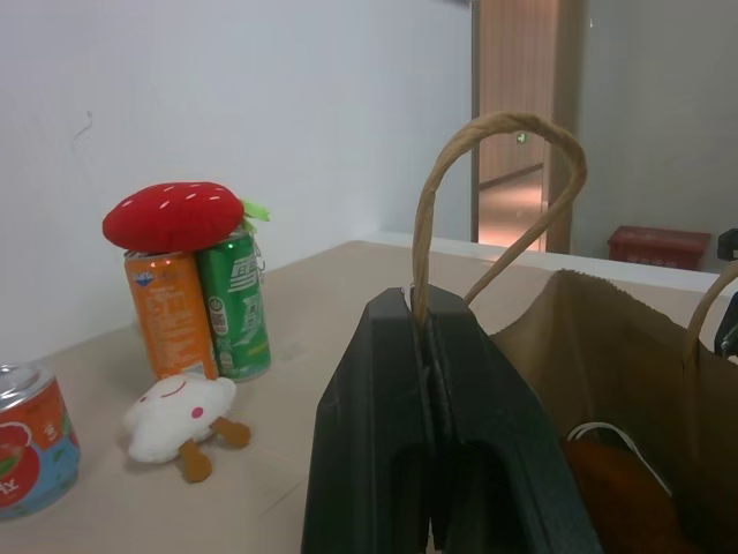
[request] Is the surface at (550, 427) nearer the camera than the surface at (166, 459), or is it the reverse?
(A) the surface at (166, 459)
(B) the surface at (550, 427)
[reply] (B) the surface at (550, 427)
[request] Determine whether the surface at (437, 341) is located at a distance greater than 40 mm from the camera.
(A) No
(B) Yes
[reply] (B) Yes
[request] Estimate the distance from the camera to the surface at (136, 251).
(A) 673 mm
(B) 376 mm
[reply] (B) 376 mm
